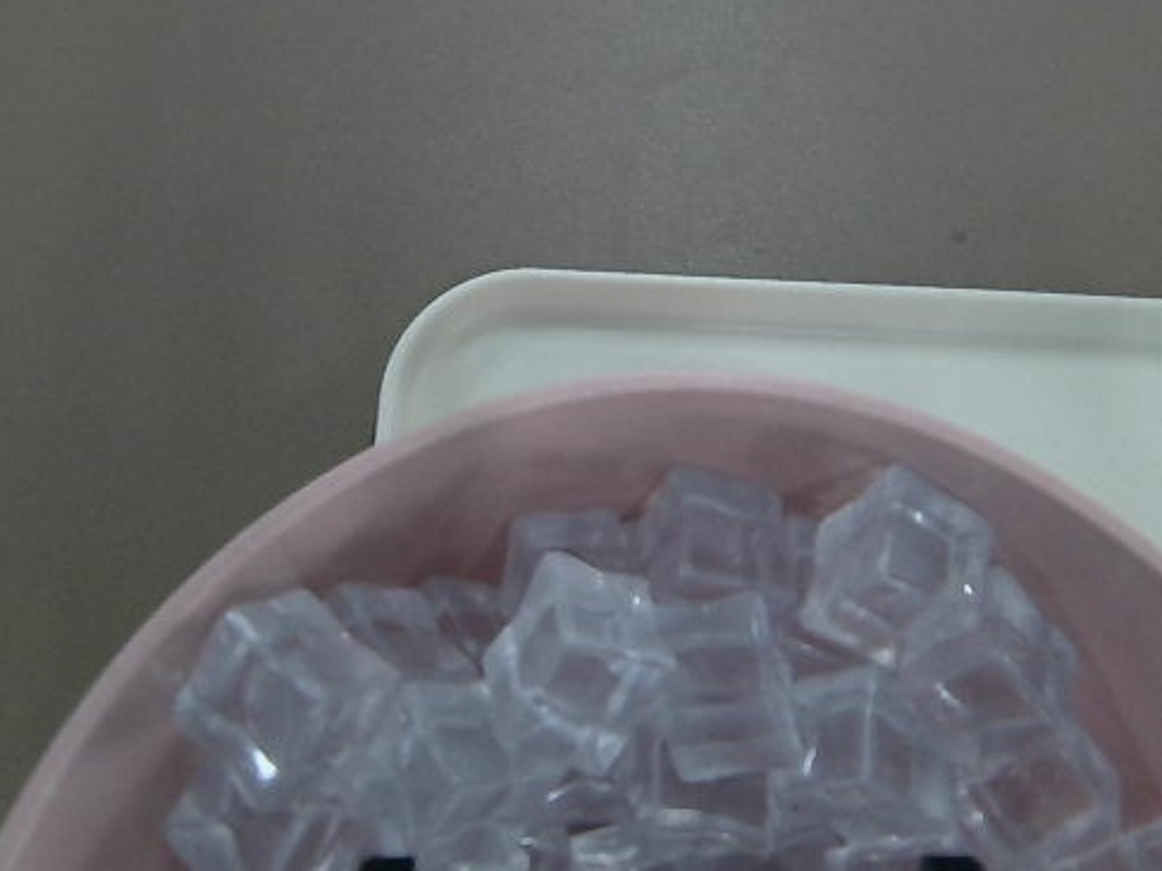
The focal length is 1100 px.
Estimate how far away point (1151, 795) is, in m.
0.186
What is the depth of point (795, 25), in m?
0.324
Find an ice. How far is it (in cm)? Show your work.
Position in the image: (905, 550)
Endpoints: (815, 631), (957, 504)
Span in the image = sqrt((957 - 815)^2 + (631 - 504)^2) = 191 px
Physical span: about 3.1 cm
Distance from the camera = focal length * physical span / span in the image = 1100 * 3.1 / 191 = 17.9 cm
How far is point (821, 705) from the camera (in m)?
0.181
